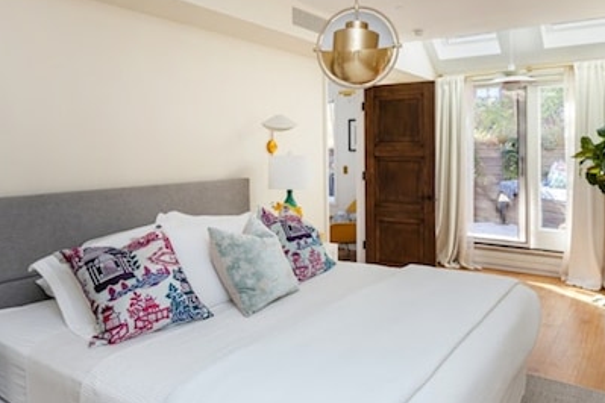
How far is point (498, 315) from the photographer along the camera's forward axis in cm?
230

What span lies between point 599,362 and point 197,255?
285 cm

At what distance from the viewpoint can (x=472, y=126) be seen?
20.9 feet

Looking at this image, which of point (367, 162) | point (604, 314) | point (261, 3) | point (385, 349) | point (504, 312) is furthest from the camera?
point (367, 162)

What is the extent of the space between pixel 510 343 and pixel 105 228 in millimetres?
2186

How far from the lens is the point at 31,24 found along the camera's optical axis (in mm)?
2730

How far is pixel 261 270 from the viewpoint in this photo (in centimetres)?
258

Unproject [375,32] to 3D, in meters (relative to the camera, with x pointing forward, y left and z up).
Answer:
(2.11, -0.29, 0.67)

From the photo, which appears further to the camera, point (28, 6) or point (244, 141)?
point (244, 141)

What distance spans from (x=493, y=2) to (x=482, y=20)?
19.0 inches

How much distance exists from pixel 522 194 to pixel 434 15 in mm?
2784

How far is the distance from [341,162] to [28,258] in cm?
611

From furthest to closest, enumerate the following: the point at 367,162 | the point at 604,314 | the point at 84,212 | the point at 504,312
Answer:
1. the point at 367,162
2. the point at 604,314
3. the point at 84,212
4. the point at 504,312

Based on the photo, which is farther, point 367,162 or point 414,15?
point 367,162

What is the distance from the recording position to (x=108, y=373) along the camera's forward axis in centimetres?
173

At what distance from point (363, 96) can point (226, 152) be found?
2.74 m

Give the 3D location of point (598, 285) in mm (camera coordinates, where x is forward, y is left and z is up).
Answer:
(5374, -3031, -870)

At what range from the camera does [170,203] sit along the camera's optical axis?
3.39 metres

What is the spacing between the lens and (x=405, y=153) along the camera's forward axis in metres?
5.81

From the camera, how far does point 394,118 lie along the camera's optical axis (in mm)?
5883

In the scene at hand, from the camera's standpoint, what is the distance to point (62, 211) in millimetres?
2746

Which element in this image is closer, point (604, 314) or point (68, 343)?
point (68, 343)

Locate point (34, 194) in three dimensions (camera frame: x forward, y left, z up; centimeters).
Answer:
(268, 140, 3)
